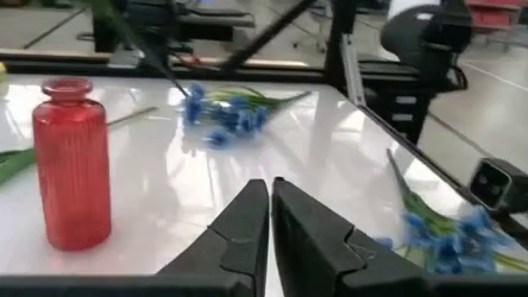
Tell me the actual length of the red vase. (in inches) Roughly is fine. 5
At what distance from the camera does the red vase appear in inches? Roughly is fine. 11
